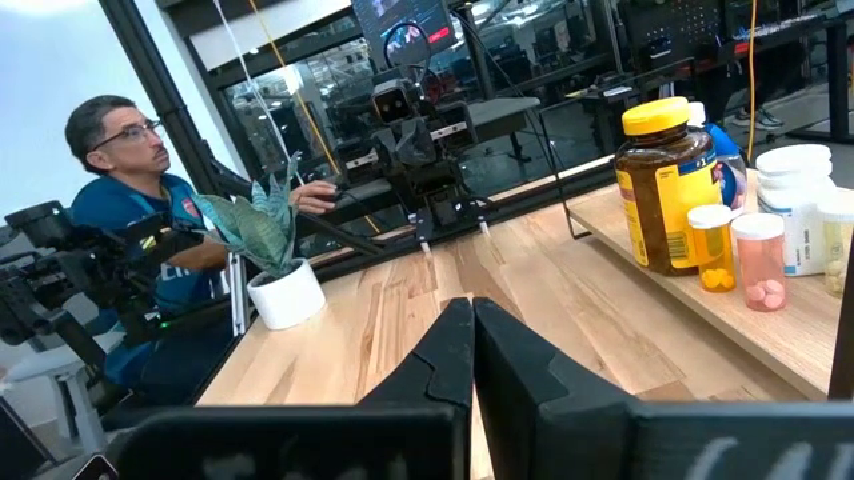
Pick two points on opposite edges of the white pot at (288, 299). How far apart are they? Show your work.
Real size ≈ 9.2 cm
Opposite edges: (258, 308), (316, 281)
Size in pixels = sqrt((316 - 258)^2 + (308 - 281)^2) = 64 px
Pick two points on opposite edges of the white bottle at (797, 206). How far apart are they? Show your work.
Real size ≈ 9.1 cm
Opposite edges: (795, 146), (800, 275)
Size in pixels = sqrt((800 - 795)^2 + (275 - 146)^2) = 129 px
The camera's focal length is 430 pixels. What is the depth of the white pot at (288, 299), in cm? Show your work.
Distance = focal length * real size / size in pixels = 430 * 9.2 / 64 = 61.8 cm
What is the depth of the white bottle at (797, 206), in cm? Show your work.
Distance = focal length * real size / size in pixels = 430 * 9.1 / 129 = 30.3 cm
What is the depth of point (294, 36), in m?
3.444
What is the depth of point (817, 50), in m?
3.050
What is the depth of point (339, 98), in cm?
358.4
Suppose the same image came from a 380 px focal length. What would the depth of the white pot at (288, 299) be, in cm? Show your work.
Distance = focal length * real size / size in pixels = 380 * 9.2 / 64 = 54.6 cm
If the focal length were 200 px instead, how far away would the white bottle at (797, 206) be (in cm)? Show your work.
Distance = focal length * real size / size in pixels = 200 * 9.1 / 129 = 14.1 cm
